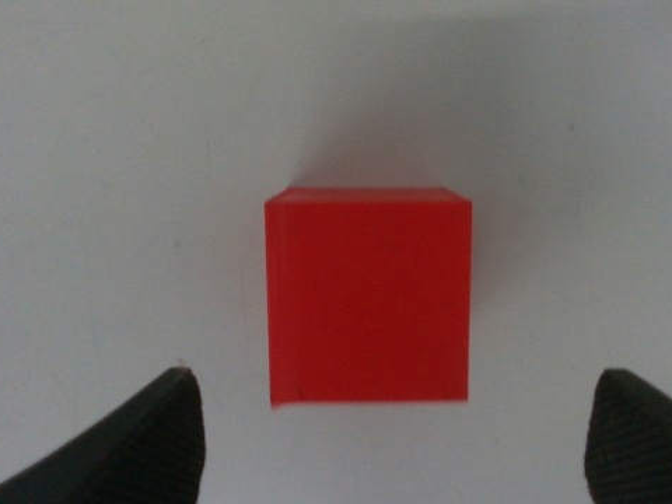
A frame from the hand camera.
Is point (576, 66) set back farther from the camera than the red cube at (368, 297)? yes
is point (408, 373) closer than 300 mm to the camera yes
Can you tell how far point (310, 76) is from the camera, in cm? 19.3 cm
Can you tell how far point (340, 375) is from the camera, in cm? 15.4 cm
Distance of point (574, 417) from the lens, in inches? 8.4 in
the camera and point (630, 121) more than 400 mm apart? no
